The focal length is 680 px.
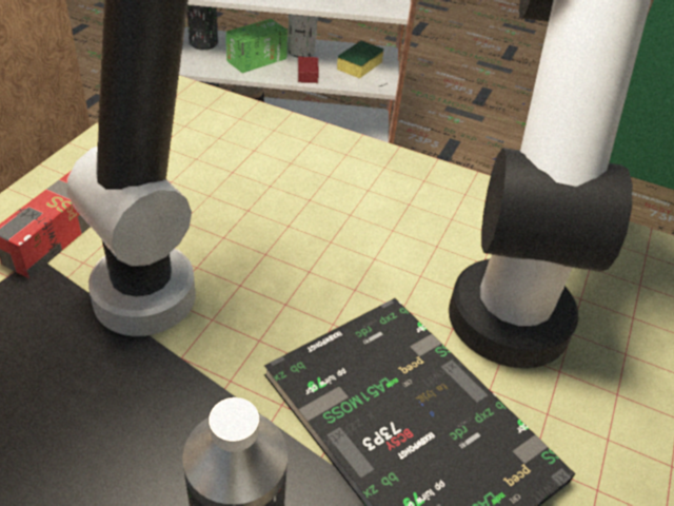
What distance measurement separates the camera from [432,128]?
2.41 m

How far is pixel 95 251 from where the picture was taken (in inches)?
27.68

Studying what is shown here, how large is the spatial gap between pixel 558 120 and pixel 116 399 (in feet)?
1.40

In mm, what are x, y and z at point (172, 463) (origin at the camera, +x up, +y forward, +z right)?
(-168, 540, -131)

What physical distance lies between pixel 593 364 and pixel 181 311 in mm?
388

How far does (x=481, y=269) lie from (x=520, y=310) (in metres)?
0.07

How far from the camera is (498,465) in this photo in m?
0.55

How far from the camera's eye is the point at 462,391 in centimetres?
59.8

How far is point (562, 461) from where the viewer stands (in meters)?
0.56

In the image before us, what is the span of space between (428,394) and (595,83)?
282 mm

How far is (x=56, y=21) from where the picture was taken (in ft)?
3.24

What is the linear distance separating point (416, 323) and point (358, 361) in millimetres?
74

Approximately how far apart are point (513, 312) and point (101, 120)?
387mm

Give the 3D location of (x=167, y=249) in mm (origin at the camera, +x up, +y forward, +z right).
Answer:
(3, 582, -145)

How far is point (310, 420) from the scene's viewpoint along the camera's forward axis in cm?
56.4

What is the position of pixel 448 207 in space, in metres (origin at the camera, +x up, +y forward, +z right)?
(0.053, 0.802, 0.129)

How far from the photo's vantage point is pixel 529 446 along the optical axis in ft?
1.85

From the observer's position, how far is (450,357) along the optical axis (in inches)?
24.54
